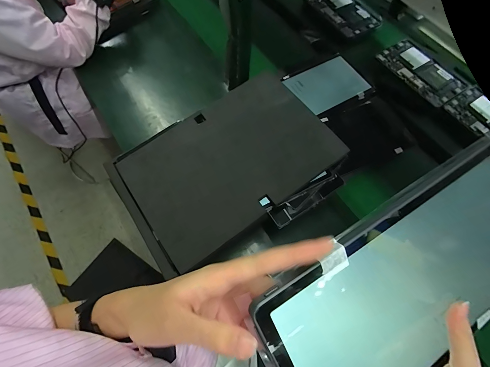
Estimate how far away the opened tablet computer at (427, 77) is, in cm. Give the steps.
Opposite edges: (387, 47), (453, 97)
True size: about 27.0 cm
Size in the image = sqrt((453 - 387)^2 + (97 - 47)^2) = 83 px
Focal length: about 260 px
Depth = focal length * true size / size in the image = 260 * 27.0 / 83 = 84.6 cm
